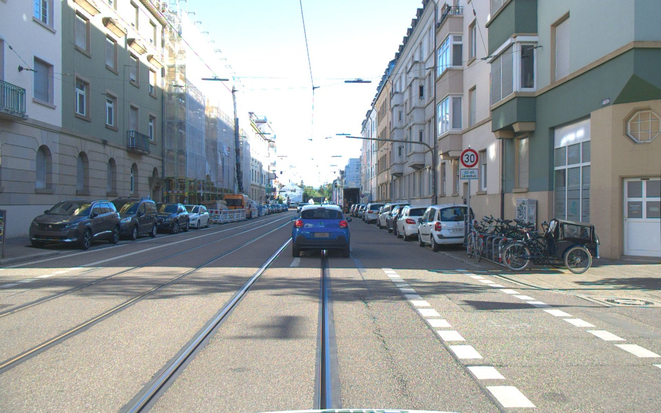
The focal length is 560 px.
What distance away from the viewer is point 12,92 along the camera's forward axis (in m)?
21.2

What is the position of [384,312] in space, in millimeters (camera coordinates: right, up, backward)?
(677, -1453, -7769)

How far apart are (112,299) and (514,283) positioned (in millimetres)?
7289

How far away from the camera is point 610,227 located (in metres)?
15.1

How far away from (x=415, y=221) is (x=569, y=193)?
7.88 meters

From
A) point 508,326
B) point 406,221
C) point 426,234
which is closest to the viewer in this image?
point 508,326

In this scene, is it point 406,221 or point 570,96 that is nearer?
point 570,96

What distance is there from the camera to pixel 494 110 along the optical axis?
2290 cm

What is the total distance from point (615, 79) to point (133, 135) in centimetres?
2984

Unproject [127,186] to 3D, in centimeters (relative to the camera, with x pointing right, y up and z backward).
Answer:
(-1296, 99, -3463)

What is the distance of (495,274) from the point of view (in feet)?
40.6

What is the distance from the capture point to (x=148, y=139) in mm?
37011

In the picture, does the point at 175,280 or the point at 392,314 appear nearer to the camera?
the point at 392,314

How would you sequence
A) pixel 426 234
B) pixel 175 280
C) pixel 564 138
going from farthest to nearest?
pixel 426 234, pixel 564 138, pixel 175 280

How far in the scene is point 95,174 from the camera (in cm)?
2962

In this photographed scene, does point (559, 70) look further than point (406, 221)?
No

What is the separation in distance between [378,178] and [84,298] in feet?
231

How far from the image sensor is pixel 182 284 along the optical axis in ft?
34.0

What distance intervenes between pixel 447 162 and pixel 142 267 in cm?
2489

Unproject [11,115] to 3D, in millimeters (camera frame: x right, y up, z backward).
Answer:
(-12168, 3131, -20862)

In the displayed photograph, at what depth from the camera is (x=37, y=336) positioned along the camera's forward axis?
644 centimetres

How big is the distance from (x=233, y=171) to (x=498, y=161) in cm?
4357

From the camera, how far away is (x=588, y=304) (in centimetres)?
837
